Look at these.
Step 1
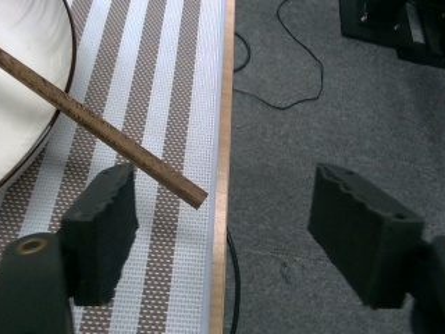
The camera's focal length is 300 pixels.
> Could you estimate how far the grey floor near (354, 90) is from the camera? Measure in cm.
110.3
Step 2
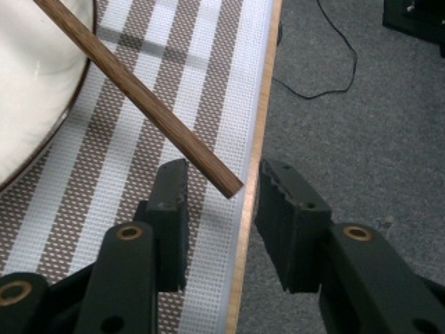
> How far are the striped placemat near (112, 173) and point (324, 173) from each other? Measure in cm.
84.5
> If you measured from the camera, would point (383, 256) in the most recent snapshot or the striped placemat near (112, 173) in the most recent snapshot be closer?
point (383, 256) in the most recent snapshot
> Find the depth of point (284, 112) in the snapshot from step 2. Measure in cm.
92.8
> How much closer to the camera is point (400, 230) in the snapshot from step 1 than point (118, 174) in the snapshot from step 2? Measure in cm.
5.8
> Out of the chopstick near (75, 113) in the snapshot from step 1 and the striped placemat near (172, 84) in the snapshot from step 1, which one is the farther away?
striped placemat
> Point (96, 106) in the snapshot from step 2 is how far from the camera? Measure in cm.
13.2
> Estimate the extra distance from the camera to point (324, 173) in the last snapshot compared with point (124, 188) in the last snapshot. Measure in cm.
77.5
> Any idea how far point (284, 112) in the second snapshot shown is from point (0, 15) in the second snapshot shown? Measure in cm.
85.8
